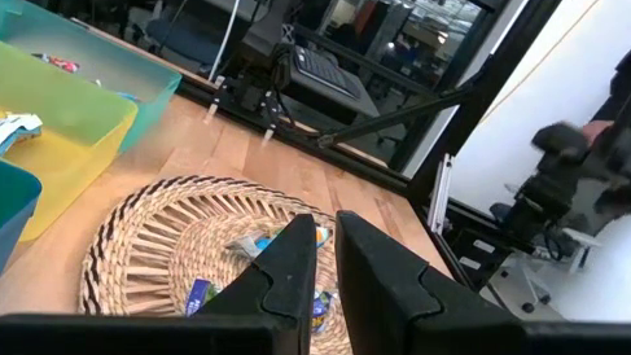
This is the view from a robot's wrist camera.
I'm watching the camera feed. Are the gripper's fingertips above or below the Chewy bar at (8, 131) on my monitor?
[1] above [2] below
[2] below
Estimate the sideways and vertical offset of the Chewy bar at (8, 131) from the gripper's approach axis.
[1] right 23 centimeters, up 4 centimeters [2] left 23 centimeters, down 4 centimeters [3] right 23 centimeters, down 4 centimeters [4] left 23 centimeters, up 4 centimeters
[2] left 23 centimeters, down 4 centimeters
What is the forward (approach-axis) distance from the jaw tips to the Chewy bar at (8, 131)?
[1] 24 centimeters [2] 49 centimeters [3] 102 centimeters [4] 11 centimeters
[1] 24 centimeters
